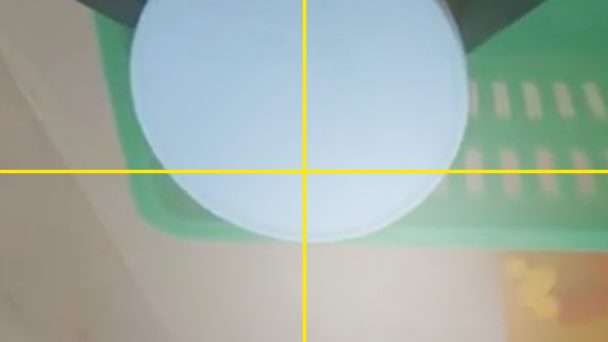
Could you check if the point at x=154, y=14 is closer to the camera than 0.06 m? No.
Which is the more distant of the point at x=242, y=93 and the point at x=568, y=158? The point at x=568, y=158.
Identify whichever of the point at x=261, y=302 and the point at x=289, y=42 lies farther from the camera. The point at x=261, y=302.
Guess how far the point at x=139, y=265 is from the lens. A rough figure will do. Approx. 0.21 m.
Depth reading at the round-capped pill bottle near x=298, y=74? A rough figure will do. Approx. 0.08 m.
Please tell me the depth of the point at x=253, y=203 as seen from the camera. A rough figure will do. Approx. 0.09 m.
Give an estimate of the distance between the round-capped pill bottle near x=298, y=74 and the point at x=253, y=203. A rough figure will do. Approx. 0.02 m.
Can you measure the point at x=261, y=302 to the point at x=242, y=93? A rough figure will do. Approx. 0.13 m.
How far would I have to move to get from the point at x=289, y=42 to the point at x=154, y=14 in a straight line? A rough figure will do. Approx. 0.02 m.
